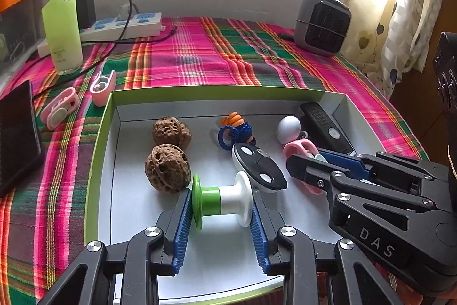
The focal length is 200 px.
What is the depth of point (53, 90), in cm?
17.9
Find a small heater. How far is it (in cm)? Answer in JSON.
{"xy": [322, 22], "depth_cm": 29.5}
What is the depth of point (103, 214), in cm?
10.1
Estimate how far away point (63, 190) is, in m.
0.12
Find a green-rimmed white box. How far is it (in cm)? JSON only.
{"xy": [101, 150], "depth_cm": 11.2}
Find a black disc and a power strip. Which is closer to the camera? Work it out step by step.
Black disc: pixel (259, 165), depth ≈ 13.2 cm
Power strip: pixel (120, 27), depth ≈ 25.7 cm
Comparison: 13.2 < 25.7
Answer: black disc
